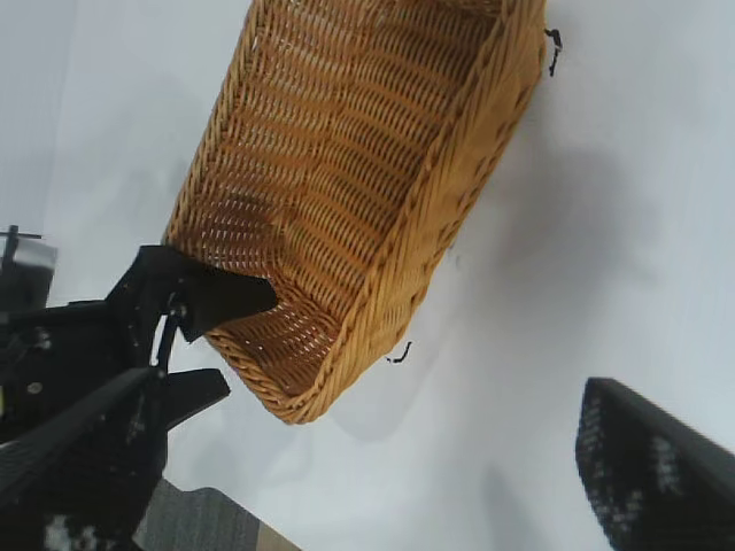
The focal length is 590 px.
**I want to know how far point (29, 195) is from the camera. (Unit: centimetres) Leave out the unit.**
70.0

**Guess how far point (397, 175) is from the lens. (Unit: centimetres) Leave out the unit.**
38.9

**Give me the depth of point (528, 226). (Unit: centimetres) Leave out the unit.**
33.6

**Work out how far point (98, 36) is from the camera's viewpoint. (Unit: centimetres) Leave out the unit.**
64.7

